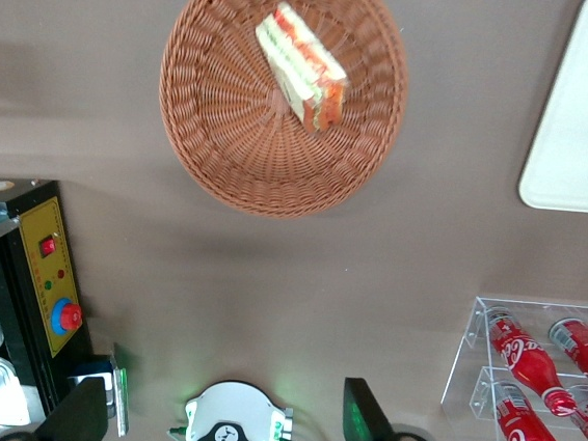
[request] Do you have the round reddish-brown basket in sight?
[reply] Yes.
[request] Where in the image can you see a sandwich? Don't guess: give 'unknown' if it isn't shown.
[reply] column 299, row 69
